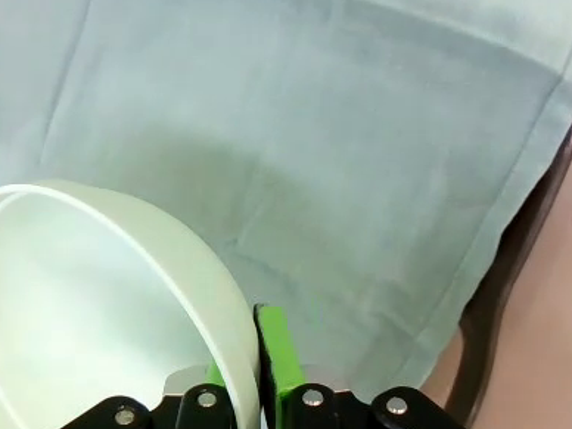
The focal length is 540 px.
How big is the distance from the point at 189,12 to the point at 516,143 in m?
0.135

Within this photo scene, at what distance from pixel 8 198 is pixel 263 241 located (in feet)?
0.317

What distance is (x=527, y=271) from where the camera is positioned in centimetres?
18.5

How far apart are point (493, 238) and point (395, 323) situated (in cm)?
4.9

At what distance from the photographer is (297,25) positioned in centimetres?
19.1

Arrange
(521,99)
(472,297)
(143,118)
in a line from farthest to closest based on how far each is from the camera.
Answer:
(143,118) > (472,297) > (521,99)

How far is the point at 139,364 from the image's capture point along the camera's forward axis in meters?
0.182

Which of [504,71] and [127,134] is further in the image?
[127,134]

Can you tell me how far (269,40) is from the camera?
0.196 metres

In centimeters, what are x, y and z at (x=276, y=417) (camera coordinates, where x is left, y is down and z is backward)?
(0.2, 4.8, -12.1)

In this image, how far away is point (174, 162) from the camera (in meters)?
0.215

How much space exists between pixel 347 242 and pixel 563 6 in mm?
120

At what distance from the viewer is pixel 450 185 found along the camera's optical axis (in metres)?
0.184

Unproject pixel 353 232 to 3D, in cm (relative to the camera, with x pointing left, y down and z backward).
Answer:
(-2.5, 0.7, -19.7)

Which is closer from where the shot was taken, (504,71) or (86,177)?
(504,71)

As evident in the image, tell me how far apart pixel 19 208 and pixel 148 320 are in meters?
0.058

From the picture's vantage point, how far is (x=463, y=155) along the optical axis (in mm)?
180

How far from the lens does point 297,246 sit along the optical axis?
204mm

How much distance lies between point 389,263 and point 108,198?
0.104 m

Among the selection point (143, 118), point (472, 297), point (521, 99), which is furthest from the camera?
point (143, 118)

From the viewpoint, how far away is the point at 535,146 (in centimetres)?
16.8

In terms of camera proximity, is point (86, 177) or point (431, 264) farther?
point (86, 177)

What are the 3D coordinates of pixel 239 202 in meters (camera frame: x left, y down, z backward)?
(0.018, -0.005, -0.208)
